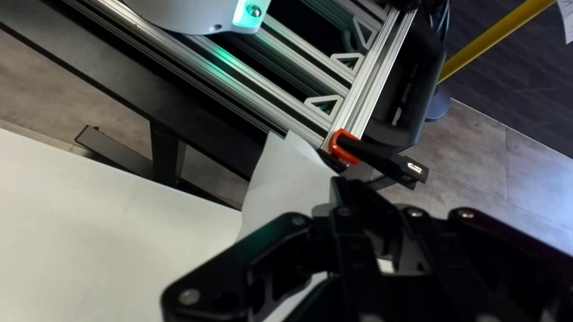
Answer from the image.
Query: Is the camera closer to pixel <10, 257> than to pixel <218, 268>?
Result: no
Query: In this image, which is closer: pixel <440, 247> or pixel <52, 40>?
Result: pixel <440, 247>
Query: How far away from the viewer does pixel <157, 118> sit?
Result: 32.5 cm
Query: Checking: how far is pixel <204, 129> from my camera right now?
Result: 33.5 cm
